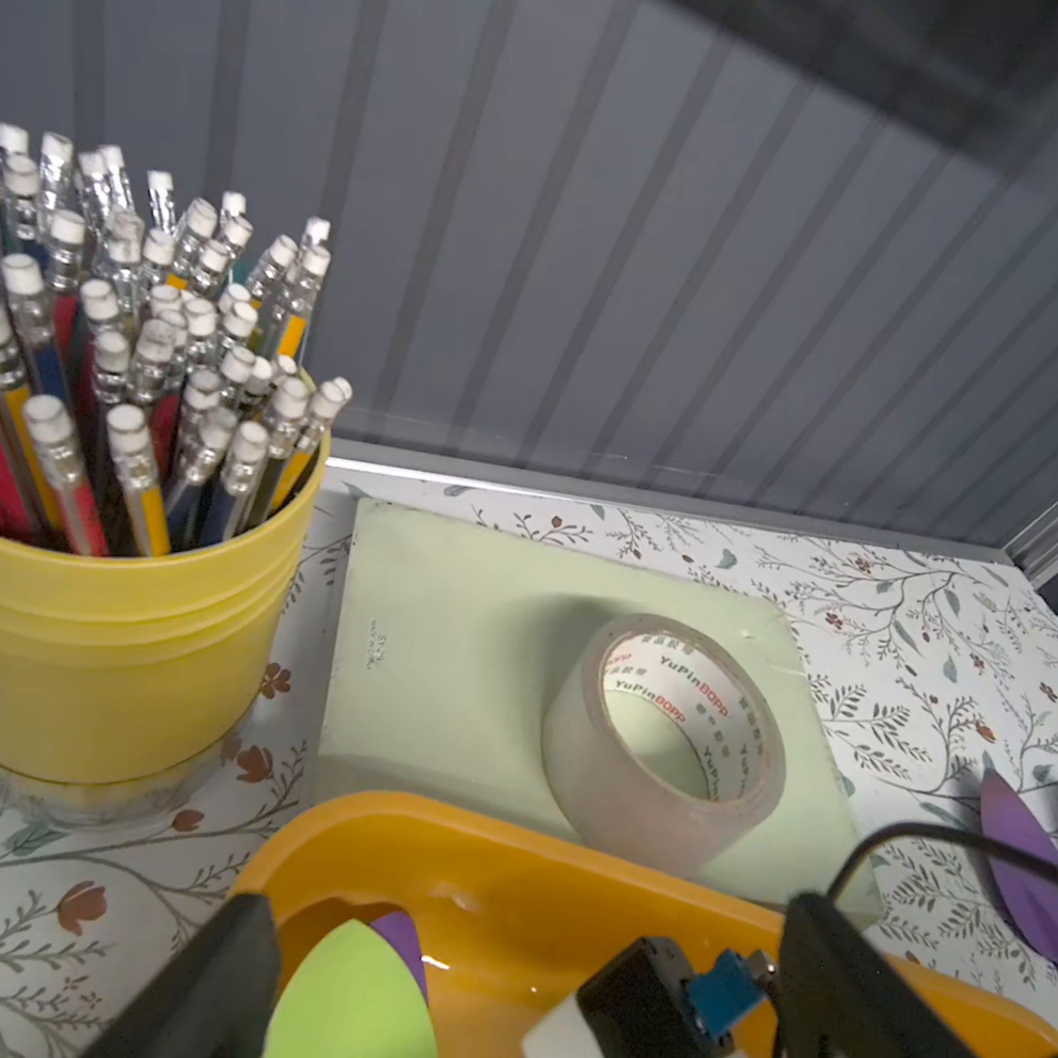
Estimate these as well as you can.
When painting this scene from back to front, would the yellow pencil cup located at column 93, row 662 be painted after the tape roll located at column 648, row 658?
yes

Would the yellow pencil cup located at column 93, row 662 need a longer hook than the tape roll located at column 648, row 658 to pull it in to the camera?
no

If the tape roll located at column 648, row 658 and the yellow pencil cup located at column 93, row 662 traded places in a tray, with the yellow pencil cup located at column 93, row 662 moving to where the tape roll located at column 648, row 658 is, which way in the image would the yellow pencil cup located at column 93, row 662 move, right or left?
right

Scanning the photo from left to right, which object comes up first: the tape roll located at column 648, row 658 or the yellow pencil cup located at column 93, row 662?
the yellow pencil cup

